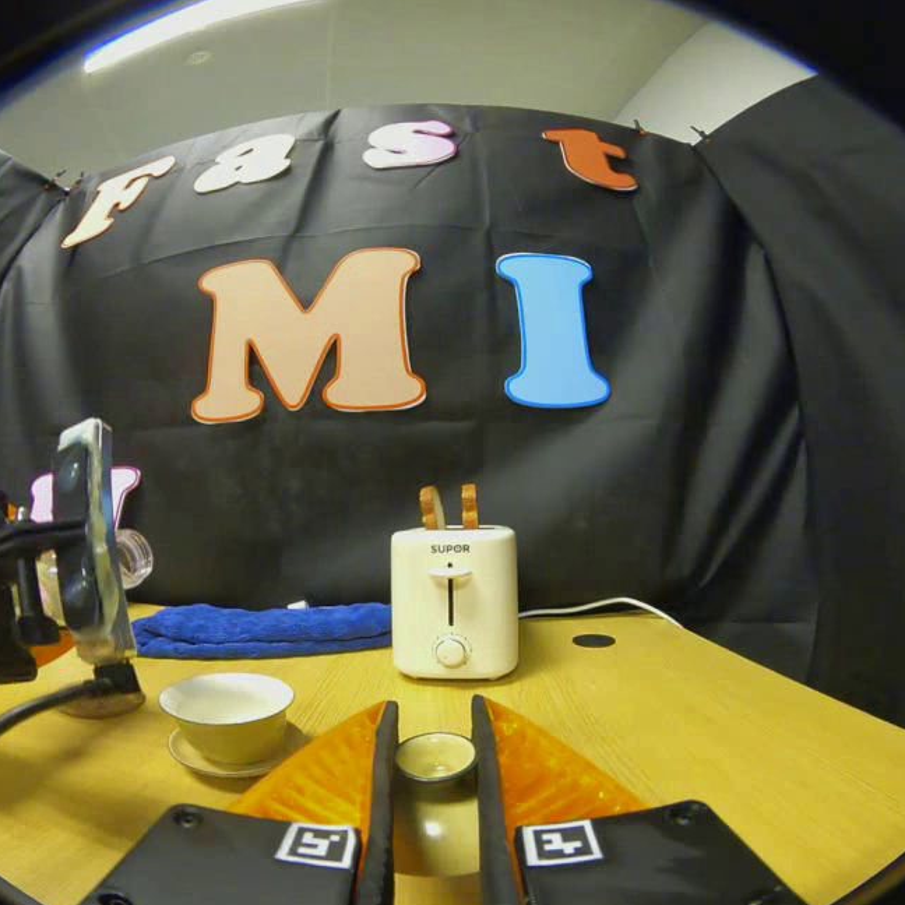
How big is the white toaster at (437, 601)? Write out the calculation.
Physical span: about 12.5 cm
Opposite edges: (391, 601), (516, 601)
Span in pixels = 516 - 391 = 125 px
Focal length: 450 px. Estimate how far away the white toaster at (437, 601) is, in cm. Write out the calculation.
Distance from the camera = focal length * physical span / span in pixels = 450 * 12.5 / 125 = 45.0 cm
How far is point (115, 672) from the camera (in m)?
0.290
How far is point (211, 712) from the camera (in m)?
0.233
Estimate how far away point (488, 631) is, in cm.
41.6
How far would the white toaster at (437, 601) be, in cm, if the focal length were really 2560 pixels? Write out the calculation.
Distance from the camera = focal length * physical span / span in pixels = 2560 * 12.5 / 125 = 256.0 cm
